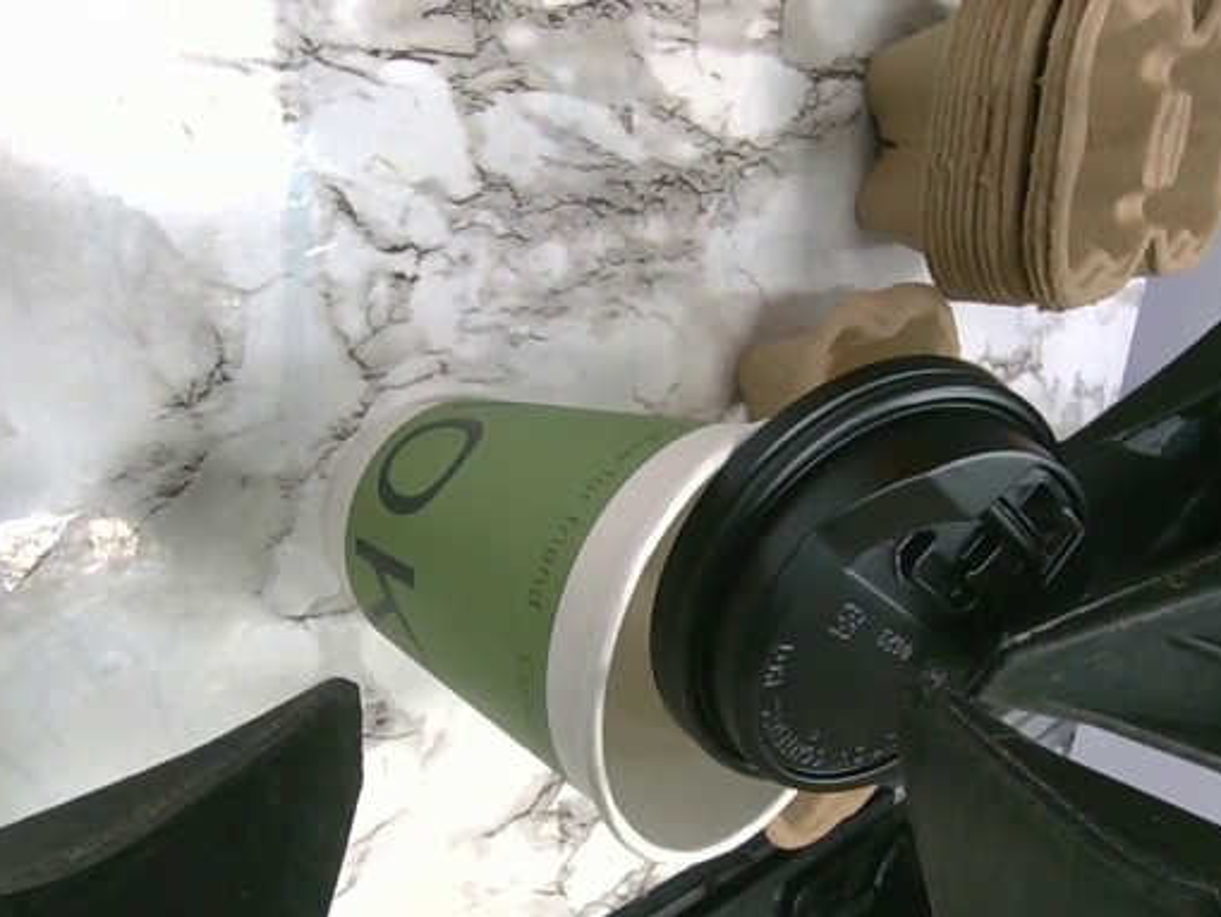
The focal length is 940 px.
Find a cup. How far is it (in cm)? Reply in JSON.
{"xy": [501, 527], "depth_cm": 16.8}
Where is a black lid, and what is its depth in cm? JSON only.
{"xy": [894, 520], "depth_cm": 14.9}
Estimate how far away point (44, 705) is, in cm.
19.0
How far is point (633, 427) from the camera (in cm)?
17.5
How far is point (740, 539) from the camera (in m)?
0.148
